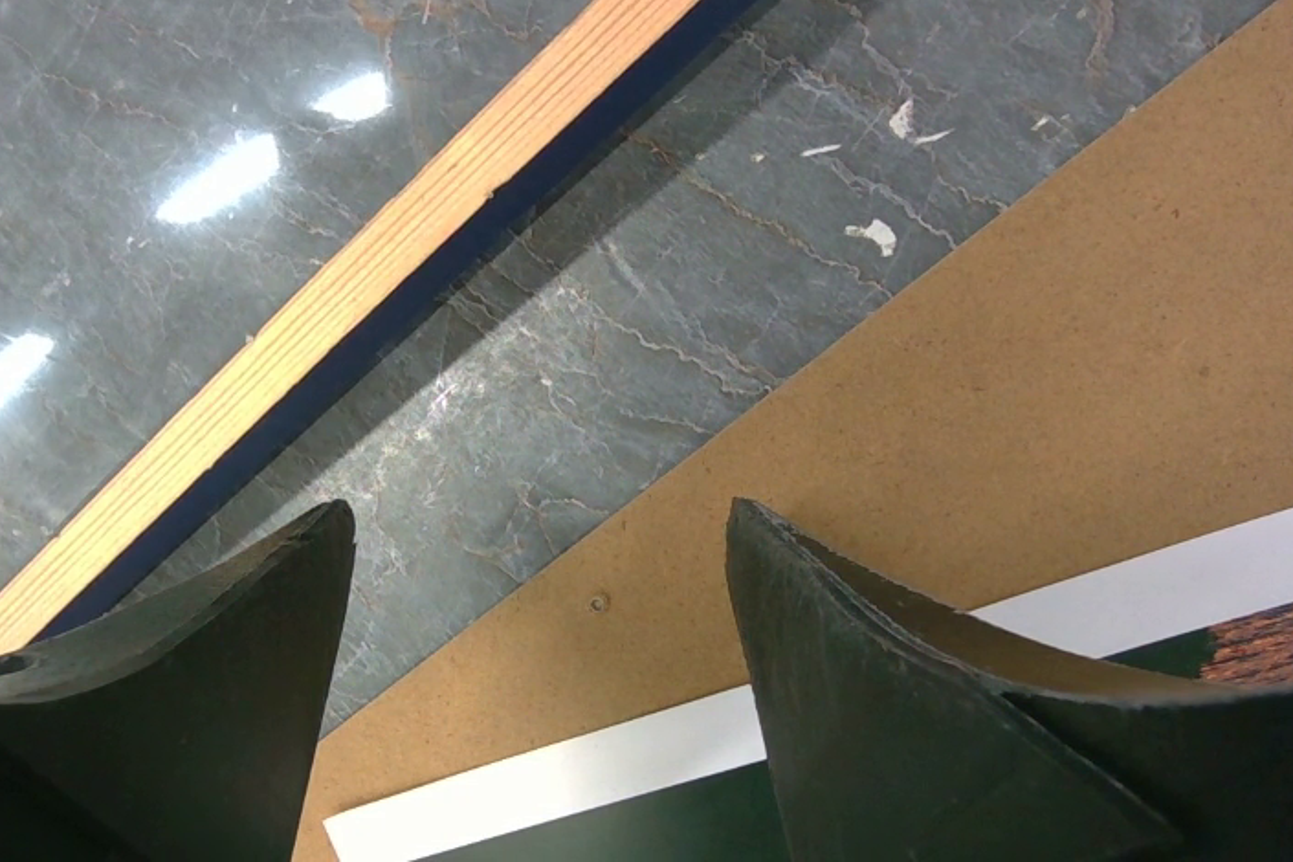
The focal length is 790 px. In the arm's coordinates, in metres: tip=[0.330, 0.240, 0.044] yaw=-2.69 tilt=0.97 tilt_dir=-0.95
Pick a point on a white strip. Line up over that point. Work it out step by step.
White strip: at (1246, 569)
Spot straight below the gripper: (575, 508)
Gap right in the picture ≈ 0.128 m
Gap up in the picture ≈ -0.011 m
Picture right, in the arm's axes = (cos(yaw), sin(yaw)) = (cos(-2.69), sin(-2.69)) = (-0.900, -0.436)
Picture up, in the arm's axes = (-sin(yaw), cos(yaw)) = (0.436, -0.900)
Move = gap right × picture right + gap up × picture up = 0.128 × (-0.900, -0.436) + (-0.011) × (0.436, -0.900) = (-0.120, -0.046) m
Goal = tip + move = (0.330, 0.240) + (-0.120, -0.046) = (0.210, 0.194) m
Distance to move = √((-0.120)² + (-0.046)²) = 0.129 m
Lined up before the move (within 0.02 m)? 0.129 ≥ 0.02, so no
